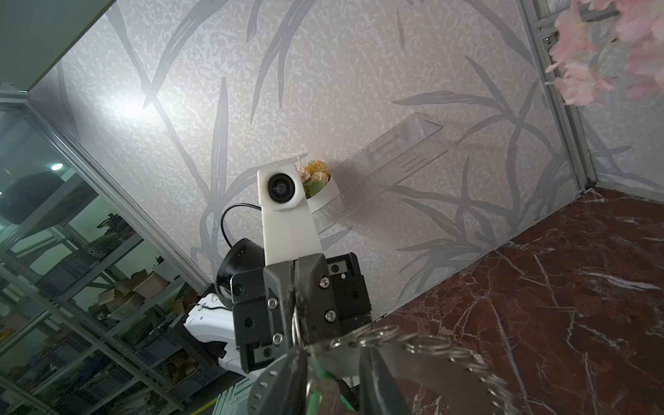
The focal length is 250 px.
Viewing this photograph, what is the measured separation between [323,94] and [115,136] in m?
0.51

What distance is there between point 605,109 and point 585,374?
20.11 inches

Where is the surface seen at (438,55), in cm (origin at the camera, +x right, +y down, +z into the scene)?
(24.5, -32.4, 58.4)

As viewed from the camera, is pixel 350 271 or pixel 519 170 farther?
pixel 519 170

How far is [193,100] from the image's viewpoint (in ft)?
1.93

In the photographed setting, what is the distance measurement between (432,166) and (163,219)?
72.9cm

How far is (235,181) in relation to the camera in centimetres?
65.2

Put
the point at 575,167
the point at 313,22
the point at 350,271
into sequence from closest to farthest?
the point at 350,271, the point at 313,22, the point at 575,167

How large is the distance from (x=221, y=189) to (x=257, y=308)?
1.761 feet

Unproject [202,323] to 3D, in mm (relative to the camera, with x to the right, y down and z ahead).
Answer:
(-200, 167, 381)

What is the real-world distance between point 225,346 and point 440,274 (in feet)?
2.02

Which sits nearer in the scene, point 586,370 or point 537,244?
point 586,370

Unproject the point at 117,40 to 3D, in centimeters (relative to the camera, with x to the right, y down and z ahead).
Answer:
(-46.2, -33.4, 54.4)

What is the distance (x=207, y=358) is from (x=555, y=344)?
1.994 ft

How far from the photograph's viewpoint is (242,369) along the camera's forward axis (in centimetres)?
18.0

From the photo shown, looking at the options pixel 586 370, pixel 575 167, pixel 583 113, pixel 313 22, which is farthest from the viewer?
pixel 575 167

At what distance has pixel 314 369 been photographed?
10.9 cm

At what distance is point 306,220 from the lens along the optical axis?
8.17 inches

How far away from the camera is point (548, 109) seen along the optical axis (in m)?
0.63

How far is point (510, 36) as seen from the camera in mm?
576

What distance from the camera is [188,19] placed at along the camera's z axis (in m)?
0.54

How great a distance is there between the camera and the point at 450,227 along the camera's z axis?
0.72 m

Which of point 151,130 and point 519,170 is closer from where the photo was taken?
point 151,130
